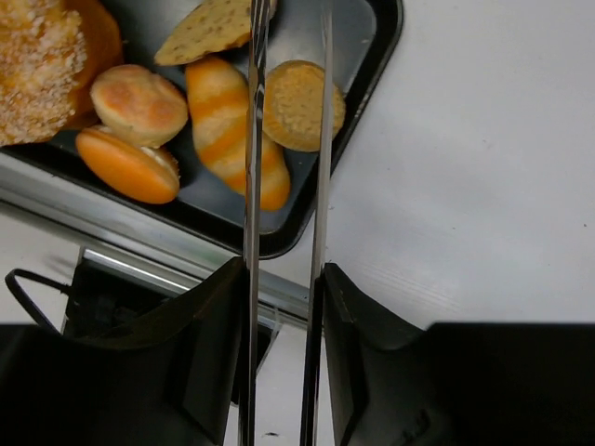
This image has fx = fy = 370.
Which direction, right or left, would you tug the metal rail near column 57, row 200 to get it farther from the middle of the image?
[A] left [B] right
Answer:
[A] left
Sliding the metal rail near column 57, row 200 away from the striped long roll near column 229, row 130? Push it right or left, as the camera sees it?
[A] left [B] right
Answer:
[A] left
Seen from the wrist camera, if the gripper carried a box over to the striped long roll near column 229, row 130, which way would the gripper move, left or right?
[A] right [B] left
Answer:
[B] left
